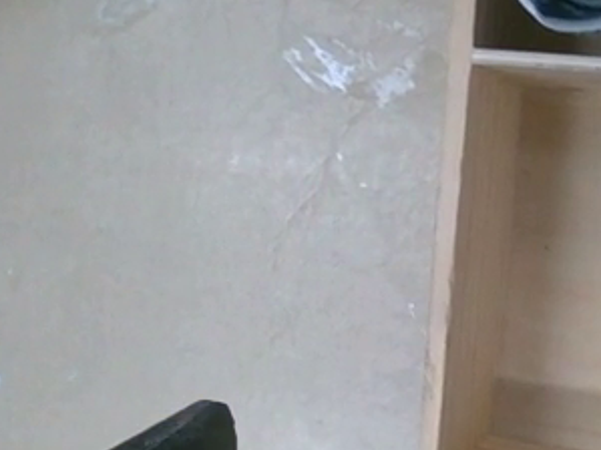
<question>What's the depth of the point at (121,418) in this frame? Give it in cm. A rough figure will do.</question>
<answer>Roughly 33 cm from the viewpoint.</answer>
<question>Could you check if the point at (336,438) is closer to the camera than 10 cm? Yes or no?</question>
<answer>No.</answer>
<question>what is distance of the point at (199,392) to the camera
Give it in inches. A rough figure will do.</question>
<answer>The camera is 12 in from the point at (199,392).</answer>
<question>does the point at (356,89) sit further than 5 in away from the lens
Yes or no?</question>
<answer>Yes.</answer>
